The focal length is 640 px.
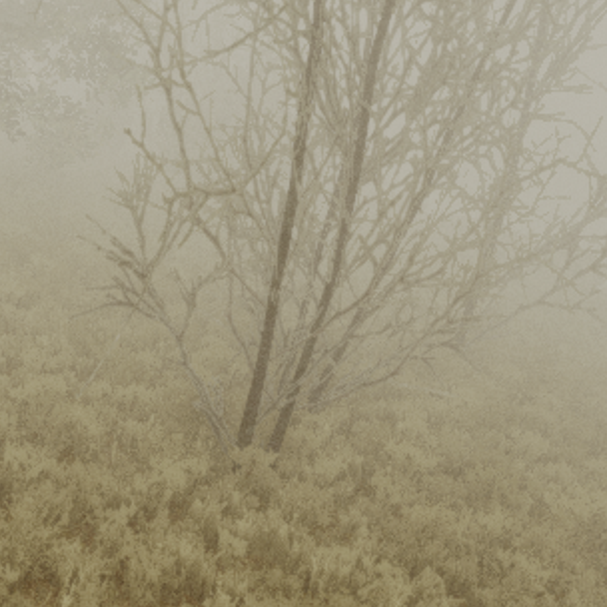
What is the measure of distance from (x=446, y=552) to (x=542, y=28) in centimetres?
980

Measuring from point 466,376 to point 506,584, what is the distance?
6.29 m

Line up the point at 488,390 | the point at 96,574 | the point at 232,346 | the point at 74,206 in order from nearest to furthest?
the point at 96,574, the point at 232,346, the point at 488,390, the point at 74,206

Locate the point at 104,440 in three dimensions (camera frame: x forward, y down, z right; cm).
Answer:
(686, 148, -219)

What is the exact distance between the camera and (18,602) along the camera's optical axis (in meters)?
4.57

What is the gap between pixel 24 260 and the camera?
12.0 m

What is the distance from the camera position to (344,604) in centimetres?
504

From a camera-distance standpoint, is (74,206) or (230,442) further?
(74,206)

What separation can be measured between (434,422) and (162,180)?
19667 millimetres

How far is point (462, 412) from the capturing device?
10406mm

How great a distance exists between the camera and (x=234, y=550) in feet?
19.6

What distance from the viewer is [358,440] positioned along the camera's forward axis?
29.1 feet

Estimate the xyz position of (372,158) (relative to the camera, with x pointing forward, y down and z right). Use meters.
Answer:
(8.51, -1.94, 0.87)

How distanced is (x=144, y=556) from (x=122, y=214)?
1436cm

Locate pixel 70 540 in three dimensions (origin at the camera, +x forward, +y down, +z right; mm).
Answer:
(5174, 1922, -1922)

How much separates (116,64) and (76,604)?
15.3 meters

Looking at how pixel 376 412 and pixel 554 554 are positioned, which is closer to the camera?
pixel 554 554

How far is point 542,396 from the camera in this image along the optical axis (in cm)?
1196

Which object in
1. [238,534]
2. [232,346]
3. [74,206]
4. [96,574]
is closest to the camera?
[96,574]

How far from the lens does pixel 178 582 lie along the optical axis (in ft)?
17.5

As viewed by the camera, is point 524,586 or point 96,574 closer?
point 96,574

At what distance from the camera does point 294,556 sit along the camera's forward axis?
613 centimetres

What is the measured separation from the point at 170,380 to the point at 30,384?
79.1 inches
